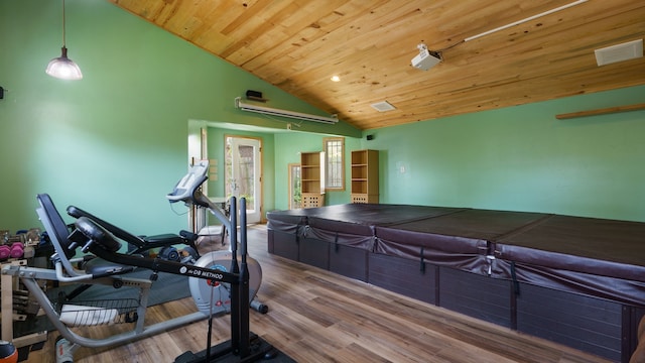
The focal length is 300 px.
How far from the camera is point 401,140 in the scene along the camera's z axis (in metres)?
6.27

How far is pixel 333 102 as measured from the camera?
5898 millimetres

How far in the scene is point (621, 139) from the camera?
12.6ft

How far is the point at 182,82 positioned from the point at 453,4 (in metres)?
3.81

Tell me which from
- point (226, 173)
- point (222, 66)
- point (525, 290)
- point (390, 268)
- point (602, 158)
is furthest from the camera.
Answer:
point (226, 173)

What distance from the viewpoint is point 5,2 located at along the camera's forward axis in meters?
3.48

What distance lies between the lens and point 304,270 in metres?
3.92

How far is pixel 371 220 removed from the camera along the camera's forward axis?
3678mm

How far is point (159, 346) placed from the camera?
2.18 metres

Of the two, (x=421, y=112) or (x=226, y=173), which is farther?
(x=226, y=173)

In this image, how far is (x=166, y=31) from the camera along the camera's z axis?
4504 mm

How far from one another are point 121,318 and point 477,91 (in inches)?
203

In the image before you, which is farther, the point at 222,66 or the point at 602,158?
the point at 222,66

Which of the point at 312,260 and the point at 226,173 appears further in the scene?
the point at 226,173

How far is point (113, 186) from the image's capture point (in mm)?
4105

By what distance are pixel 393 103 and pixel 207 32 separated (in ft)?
10.5

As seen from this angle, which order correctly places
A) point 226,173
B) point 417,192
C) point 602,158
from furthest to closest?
1. point 226,173
2. point 417,192
3. point 602,158

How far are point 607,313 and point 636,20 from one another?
2751mm

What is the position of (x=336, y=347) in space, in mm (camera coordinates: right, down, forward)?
(97, 1176, 2148)

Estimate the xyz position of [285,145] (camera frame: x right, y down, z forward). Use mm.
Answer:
(-994, -966, 8180)

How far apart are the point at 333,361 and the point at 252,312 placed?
1.02 meters

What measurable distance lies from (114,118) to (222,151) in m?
3.09

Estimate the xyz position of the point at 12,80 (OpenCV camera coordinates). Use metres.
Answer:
(-3.58, -1.17, 3.50)
